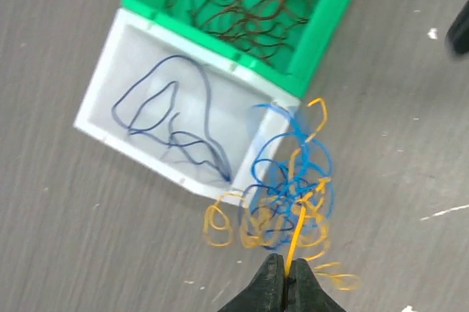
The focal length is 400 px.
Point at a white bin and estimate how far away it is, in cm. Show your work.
Position in the image: (139, 44)
Endpoints: (95, 68), (259, 149)
Span in pixels = √((259 − 95)² + (149 − 68)²) = 183 px
True span ≈ 17.2 cm
Depth = focal length × true span / span in pixels = 400 × 17.2 / 183 = 37.6 cm
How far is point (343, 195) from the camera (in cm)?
42.0
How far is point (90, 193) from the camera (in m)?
0.47
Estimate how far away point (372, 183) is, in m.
0.41
